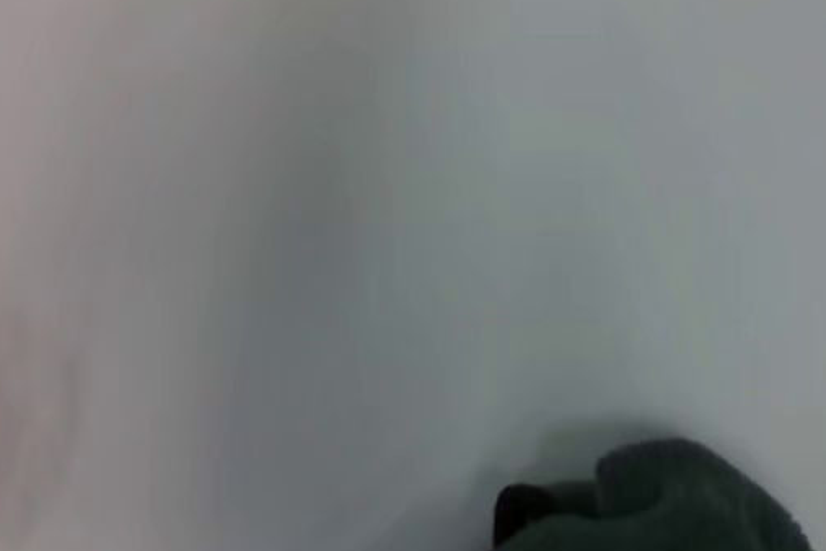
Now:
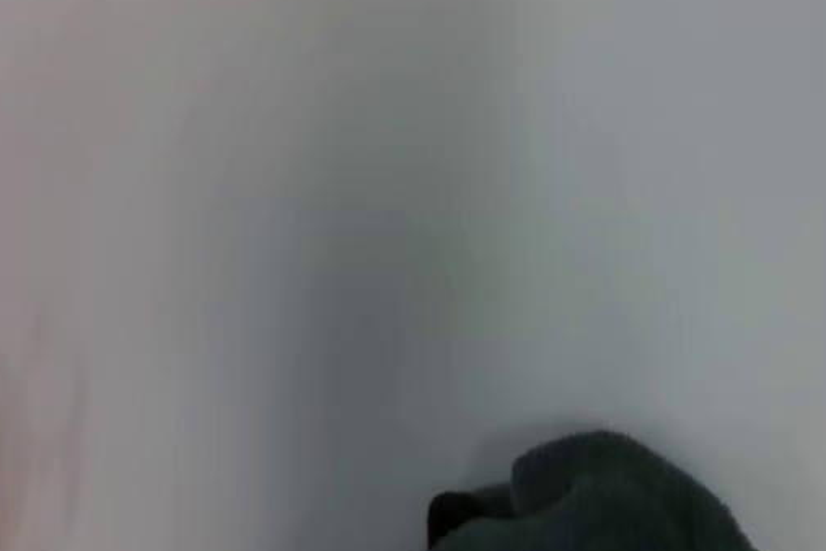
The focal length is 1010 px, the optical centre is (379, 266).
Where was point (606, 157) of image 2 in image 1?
[696, 164]
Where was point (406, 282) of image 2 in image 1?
[485, 269]
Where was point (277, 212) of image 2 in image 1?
[360, 184]
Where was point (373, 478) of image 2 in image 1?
[434, 462]
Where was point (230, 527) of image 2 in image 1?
[285, 499]
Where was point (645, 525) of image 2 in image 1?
[734, 538]
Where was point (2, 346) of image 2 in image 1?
[62, 291]
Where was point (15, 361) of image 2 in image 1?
[74, 308]
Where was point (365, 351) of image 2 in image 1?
[437, 334]
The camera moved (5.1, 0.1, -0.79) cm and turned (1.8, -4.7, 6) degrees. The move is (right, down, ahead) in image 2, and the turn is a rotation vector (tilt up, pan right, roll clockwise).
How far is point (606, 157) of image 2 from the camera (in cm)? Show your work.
In image 1: (696, 164)
Lens distortion: small
With the camera's turn undone = (696, 164) rotated by (-1.8, 4.7, -6) degrees = (777, 156)
Shift in x = 777 - 606 = 171 px
Pixels from centre = 777 - 379 = 398 px
Depth = (focal length * move right - pixels from centre * move ahead) / shift = (1010 * 5.1 - 398 * (-0.79)) / 171 = (5151 - (-314.42)) / 171 = 5465.42 / 171 = 32.0 cm
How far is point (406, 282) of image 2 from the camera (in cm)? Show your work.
In image 1: (485, 269)
Lens distortion: small
With the camera's turn undone = (485, 269) rotated by (-1.8, 4.7, -6) degrees = (571, 285)
Shift in x = 571 - 406 = 165 px
Pixels from centre = 571 - 379 = 192 px
Depth = (focal length * move right - pixels from centre * move ahead) / shift = (1010 * 5.1 - 192 * (-0.79)) / 165 = (5151 - (-151.68)) / 165 = 5302.68 / 165 = 32.1 cm
